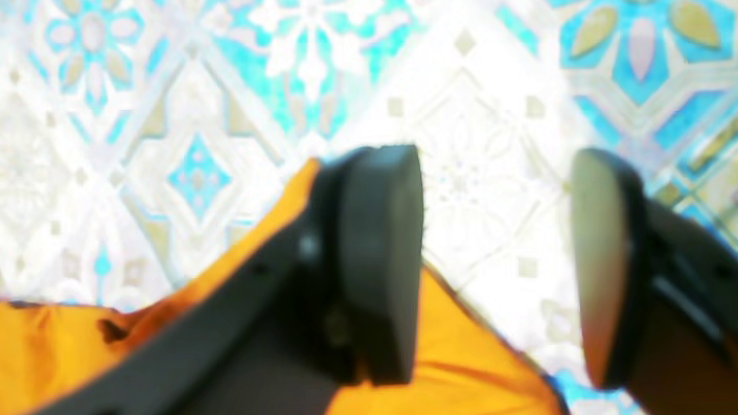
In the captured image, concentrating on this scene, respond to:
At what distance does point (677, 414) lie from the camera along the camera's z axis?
0.077 m

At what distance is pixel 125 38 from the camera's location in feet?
0.933

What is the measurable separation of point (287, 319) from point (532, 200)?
0.123 meters

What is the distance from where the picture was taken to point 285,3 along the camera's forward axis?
0.775ft

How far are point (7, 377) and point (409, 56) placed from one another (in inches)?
11.29

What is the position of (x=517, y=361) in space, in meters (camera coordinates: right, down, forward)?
(0.051, 0.053, 0.190)

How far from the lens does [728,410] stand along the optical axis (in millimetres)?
63

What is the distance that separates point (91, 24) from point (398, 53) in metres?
0.163

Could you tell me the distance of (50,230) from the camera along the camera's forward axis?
12.67 inches

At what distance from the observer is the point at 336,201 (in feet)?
0.292

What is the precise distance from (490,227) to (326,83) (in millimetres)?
86

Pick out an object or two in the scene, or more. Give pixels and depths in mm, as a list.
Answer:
- desk cover (485, 1): 192 mm

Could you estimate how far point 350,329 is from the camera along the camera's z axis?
0.093 metres

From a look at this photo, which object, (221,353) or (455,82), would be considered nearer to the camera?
(221,353)

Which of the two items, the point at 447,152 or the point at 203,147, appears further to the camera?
the point at 203,147

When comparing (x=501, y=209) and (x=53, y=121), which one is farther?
(x=53, y=121)

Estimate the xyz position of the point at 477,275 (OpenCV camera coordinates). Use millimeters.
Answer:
(39, 24, 199)

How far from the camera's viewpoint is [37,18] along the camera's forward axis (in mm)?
317
